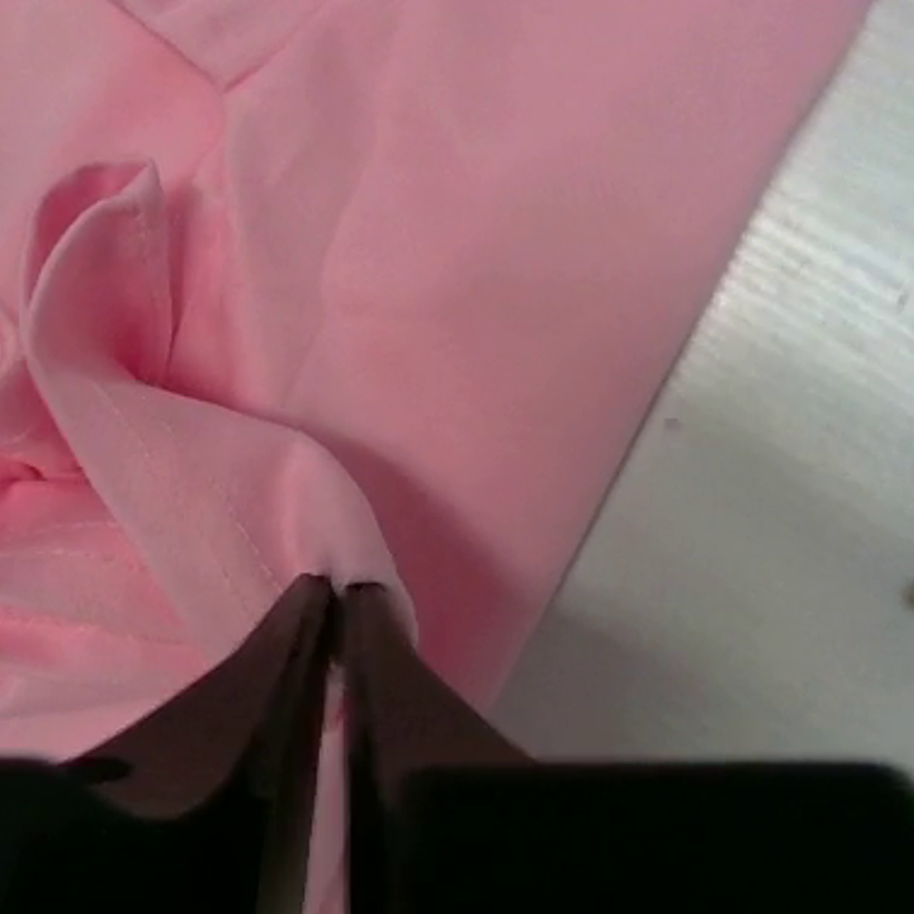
The pink cloth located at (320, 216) within 5 centimeters of the fingers' ends? Return a boolean.
=> False
